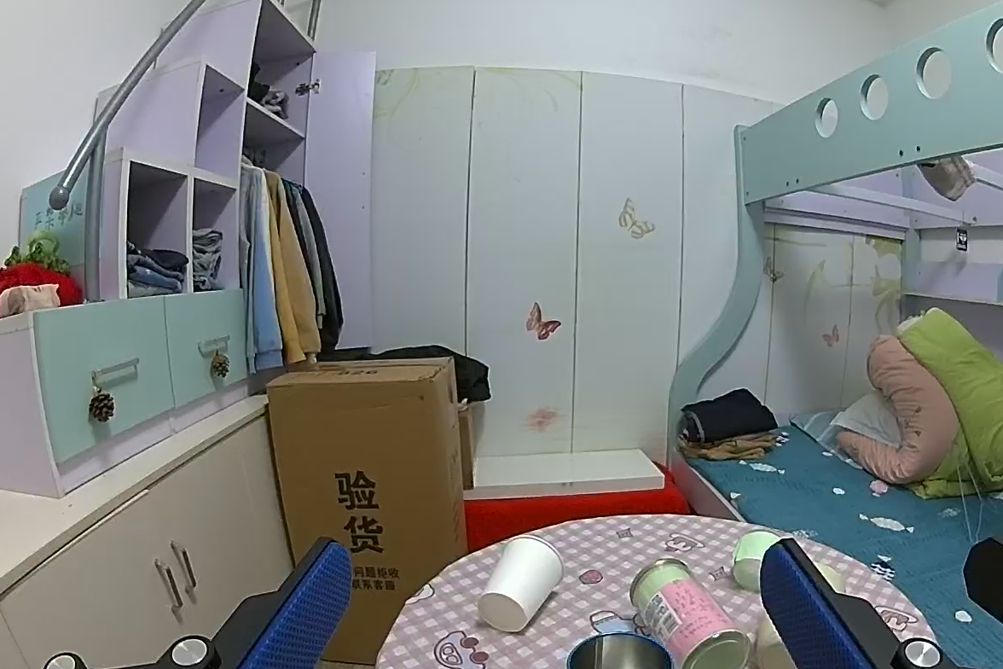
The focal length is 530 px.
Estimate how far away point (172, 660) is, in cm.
6.2
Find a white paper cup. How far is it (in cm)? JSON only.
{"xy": [520, 593], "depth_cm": 48.2}
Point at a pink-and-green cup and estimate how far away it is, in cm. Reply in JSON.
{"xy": [687, 623], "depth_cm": 39.9}
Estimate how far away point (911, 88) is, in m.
0.839
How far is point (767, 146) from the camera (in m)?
1.593
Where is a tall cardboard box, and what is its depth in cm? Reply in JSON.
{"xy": [373, 493], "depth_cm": 120.1}
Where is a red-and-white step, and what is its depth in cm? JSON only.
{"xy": [569, 498], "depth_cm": 160.2}
